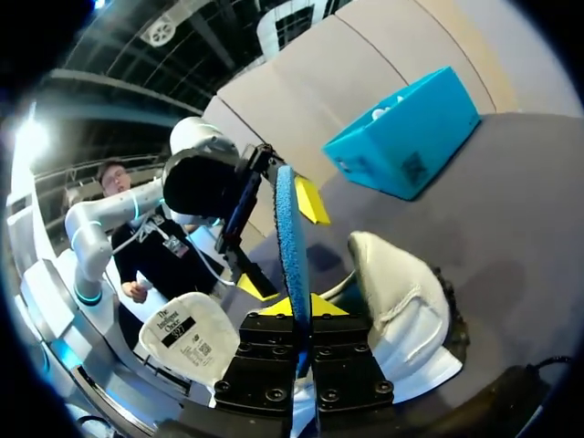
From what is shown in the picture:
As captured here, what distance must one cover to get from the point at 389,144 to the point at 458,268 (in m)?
0.199

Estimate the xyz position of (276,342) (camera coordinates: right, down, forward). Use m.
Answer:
(-0.012, 0.051, 0.072)

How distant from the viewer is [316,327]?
7.5 centimetres

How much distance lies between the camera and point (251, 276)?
0.588 feet

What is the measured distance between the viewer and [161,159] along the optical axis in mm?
4652

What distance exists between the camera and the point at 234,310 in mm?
487

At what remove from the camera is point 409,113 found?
0.777ft

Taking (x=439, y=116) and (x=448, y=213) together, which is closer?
(x=448, y=213)

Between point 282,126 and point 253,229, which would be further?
point 253,229

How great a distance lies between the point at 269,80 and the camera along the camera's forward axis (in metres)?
1.362

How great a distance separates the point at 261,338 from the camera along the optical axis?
72 mm

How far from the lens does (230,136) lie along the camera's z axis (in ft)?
4.756

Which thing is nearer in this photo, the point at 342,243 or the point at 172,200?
the point at 172,200

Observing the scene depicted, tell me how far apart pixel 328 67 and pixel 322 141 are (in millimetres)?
756

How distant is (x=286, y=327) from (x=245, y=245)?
212.7cm

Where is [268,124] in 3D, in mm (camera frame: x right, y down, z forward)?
(-306, -844, 1450)

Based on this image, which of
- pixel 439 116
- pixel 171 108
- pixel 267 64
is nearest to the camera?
pixel 439 116

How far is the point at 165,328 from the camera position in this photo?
99mm

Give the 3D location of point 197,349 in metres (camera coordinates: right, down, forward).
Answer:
(-0.087, 0.102, 0.114)

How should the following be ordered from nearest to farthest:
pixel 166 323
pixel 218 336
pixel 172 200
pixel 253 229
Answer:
pixel 166 323 → pixel 218 336 → pixel 172 200 → pixel 253 229

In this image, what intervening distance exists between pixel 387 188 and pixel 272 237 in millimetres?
562

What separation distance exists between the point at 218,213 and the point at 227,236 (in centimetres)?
3.0

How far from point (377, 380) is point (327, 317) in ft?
0.134
